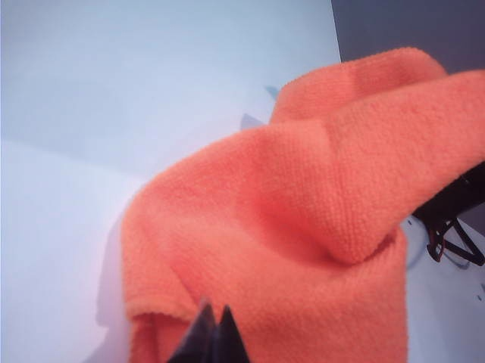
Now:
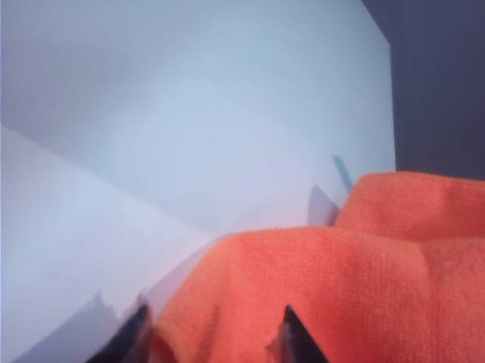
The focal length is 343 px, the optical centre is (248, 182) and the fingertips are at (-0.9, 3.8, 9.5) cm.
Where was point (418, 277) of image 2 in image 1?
[319, 149]
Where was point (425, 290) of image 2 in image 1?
[326, 157]
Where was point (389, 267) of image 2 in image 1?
[291, 149]
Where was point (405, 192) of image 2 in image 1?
[317, 88]
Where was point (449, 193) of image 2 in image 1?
[356, 75]
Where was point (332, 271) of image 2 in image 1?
[251, 172]
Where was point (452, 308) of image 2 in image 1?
[351, 165]
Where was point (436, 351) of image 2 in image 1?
[344, 209]
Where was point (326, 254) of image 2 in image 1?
[240, 161]
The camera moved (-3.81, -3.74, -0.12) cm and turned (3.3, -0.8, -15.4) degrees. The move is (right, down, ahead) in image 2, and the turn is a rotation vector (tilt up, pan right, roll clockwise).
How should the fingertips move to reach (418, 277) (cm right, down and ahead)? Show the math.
In image 1: (319, 149)
Lens distortion: small
With the camera's turn undone = (319, 149) rotated by (-3.3, 0.8, 15.4) degrees = (327, 189)
Parallax in x = 327 - 418 = -91 px
Pixels from centre = 327 - 248 = 79 px
Depth = (focal length * move right - pixels from centre * move ahead) / parallax = (343 * (-3.81) - 79 * (-0.12)) / (-91) = (-1306.83 - (-9.48)) / (-91) = -1297.35 / (-91) = 14.3 cm
Right of the camera = (x - centre x) * depth / focal length = (418 - 248) * 14.3 / 343 = 7.1 cm
Down from the camera = (y - centre y) * depth / focal length = (277 - 182) * 14.3 / 343 = 4.0 cm
From the fingertips = (right, down, depth) - fingertips = (7.1, 4.0, 14.3) - (-0.9, 3.8, 9.5) = (8.0, 0.2, 4.8) cm
Would the fingertips close on that exact spot? no
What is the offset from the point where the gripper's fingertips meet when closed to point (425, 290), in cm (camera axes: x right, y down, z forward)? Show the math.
In image 1: (326, 157)
Lens distortion: small
With the camera's turn undone = (326, 157) rotated by (-3.3, 0.8, 15.4) degrees = (332, 199)
Parallax in x = 332 - 425 = -93 px
Pixels from centre = 332 - 248 = 84 px
Depth = (focal length * move right - pixels from centre * move ahead) / parallax = (343 * (-3.81) - 84 * (-0.12)) / (-93) = (-1306.83 - (-10.08)) / (-93) = -1296.75 / (-93) = 13.9 cm
Right of the camera = (x - centre x) * depth / focal length = (425 - 248) * 13.9 / 343 = 7.2 cm
Down from the camera = (y - centre y) * depth / focal length = (290 - 182) * 13.9 / 343 = 4.4 cm
From the fingertips = (right, down, depth) - fingertips = (7.2, 4.4, 13.9) - (-0.9, 3.8, 9.5) = (8.1, 0.6, 4.4) cm
Would the fingertips close on that exact spot? no
